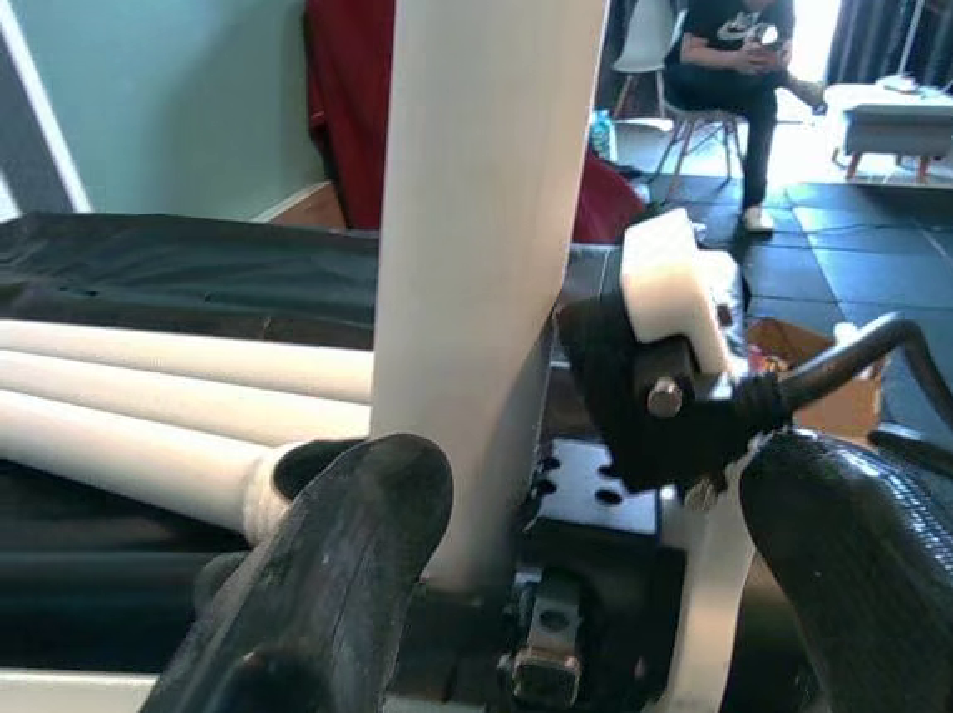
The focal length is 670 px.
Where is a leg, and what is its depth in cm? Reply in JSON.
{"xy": [483, 251], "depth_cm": 12.0}
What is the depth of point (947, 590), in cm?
6.1
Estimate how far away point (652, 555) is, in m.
0.131
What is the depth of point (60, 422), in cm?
31.0
